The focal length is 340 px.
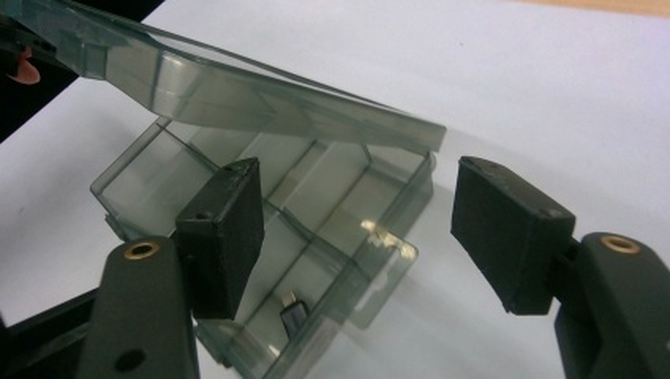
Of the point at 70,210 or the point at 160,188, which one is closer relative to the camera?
the point at 160,188

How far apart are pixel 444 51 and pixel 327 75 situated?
92mm

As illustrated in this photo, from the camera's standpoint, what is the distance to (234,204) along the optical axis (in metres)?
0.081

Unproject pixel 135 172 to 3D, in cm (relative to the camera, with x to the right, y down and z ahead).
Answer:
(-14.8, -1.2, 25.3)

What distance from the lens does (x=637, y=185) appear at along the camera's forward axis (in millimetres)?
165

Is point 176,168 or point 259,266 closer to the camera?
point 259,266

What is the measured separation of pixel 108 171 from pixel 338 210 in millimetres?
169

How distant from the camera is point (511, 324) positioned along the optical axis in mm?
154

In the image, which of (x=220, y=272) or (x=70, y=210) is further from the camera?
(x=70, y=210)

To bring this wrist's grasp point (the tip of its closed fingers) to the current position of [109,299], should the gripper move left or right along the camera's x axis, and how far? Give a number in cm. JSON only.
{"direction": "left", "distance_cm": 4.8}

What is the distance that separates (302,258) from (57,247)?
0.226 metres

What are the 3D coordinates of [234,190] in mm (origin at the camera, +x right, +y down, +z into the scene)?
(-25, 0, 85)

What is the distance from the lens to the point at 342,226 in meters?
0.206

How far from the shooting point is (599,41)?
0.699 feet

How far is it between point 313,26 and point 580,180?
0.258 metres

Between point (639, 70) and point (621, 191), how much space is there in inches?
3.25

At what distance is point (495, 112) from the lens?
21.2cm

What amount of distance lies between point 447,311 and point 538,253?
0.106 meters

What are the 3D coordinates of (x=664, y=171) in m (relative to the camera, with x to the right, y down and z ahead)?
(0.158, -0.009, 0.164)

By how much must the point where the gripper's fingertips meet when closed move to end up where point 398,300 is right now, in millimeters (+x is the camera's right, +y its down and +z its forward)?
(24, 50, 63)

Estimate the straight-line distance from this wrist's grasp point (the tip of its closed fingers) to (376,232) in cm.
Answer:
4.5

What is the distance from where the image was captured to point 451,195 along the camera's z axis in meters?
0.195

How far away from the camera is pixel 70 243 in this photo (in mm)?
281

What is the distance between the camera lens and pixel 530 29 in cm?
23.6

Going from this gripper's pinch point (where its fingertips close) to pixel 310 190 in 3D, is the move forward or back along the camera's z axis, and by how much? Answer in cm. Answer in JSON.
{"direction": "forward", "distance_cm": 7.5}

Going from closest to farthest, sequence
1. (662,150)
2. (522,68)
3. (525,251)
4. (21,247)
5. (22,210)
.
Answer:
1. (525,251)
2. (662,150)
3. (522,68)
4. (21,247)
5. (22,210)

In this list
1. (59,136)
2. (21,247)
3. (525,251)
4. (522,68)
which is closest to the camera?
(525,251)
